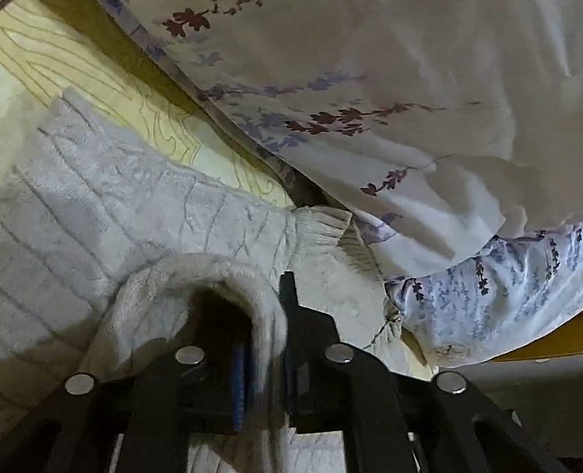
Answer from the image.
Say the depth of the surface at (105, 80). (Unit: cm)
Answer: Roughly 10.4cm.
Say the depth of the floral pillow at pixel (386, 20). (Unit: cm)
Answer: Roughly 7.7cm.
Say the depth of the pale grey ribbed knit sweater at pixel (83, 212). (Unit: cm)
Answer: Roughly 8.1cm.
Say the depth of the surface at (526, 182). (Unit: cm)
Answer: Roughly 16.6cm.
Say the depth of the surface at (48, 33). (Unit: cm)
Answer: Roughly 8.2cm.
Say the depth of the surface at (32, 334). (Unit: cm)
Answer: Roughly 7.1cm.
